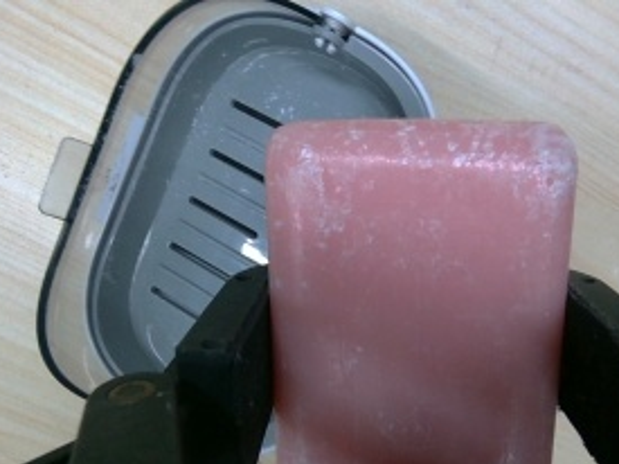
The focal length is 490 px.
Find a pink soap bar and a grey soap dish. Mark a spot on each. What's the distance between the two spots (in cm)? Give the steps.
Pink soap bar: pixel (419, 208), depth ≈ 7.3 cm
Grey soap dish: pixel (241, 66), depth ≈ 14.4 cm
Gap across the image ≈ 6.8 cm
Depth gap = 14.4 − 7.3 = 7.1 cm
Total distance = √(gap across the image² + depth gap²) = √(6.8² + 7.1²) = 9.8 cm
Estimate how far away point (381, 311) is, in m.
0.076
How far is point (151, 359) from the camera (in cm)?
15.7
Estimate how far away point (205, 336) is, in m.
0.070
